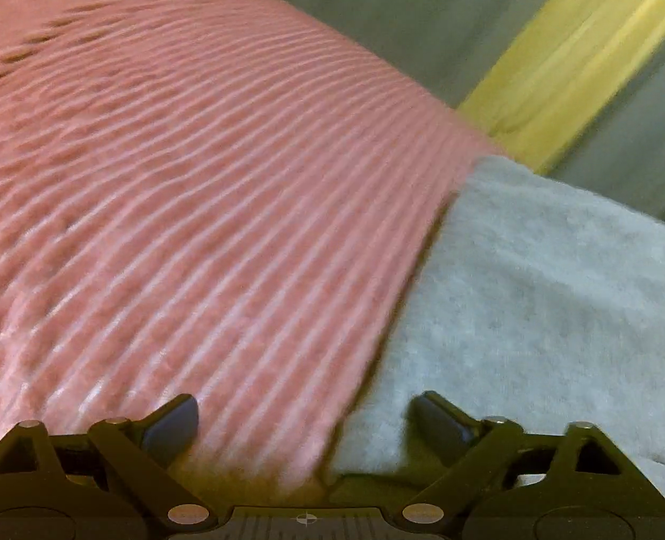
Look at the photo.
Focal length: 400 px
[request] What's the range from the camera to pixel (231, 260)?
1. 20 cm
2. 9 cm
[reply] 1.
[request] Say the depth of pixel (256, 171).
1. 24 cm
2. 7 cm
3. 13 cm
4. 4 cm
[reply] 1.
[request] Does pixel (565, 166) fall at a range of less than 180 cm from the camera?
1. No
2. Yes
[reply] 2.
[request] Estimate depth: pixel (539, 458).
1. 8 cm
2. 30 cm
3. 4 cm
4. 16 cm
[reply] 1.
